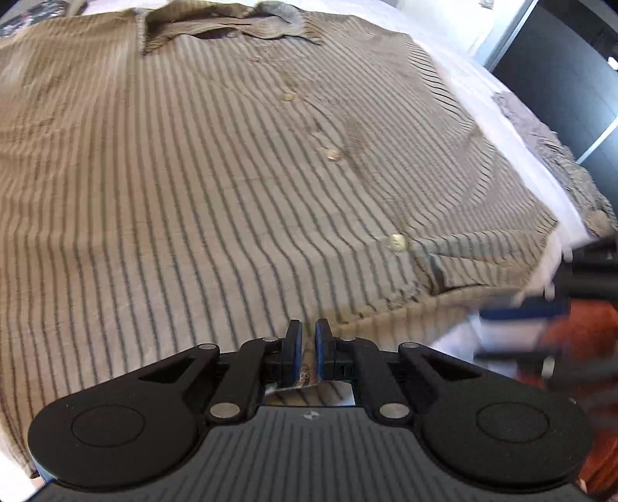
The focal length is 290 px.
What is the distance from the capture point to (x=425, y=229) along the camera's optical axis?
0.753 feet

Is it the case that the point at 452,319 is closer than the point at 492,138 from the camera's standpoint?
Yes

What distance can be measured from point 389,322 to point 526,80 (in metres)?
1.758

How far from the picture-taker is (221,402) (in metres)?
0.063

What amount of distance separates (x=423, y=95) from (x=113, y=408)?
429 mm

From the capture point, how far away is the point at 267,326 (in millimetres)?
162

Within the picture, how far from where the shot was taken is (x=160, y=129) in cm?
18.9

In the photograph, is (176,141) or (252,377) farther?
(176,141)

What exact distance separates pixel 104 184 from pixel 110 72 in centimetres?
17.9

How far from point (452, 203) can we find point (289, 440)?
0.258 meters

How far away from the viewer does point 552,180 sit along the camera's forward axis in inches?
13.84

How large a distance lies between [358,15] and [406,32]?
123 millimetres

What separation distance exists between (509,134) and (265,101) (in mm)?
404

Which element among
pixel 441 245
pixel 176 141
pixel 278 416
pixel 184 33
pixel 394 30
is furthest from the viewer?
pixel 394 30

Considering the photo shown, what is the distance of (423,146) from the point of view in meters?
0.271

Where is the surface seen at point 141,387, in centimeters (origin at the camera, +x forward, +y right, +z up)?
(6.2, -4.6, -3.4)

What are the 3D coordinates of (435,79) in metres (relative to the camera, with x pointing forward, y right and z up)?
(0.374, 0.203, 0.297)

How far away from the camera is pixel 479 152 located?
302 mm

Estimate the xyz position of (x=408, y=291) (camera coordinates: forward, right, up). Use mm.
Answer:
(197, 69, -21)

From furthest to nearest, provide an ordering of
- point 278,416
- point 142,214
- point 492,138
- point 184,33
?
point 492,138, point 184,33, point 142,214, point 278,416

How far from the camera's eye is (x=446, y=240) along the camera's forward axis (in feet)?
0.738

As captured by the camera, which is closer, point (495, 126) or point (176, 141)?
point (176, 141)

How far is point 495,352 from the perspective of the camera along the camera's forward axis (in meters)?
0.146
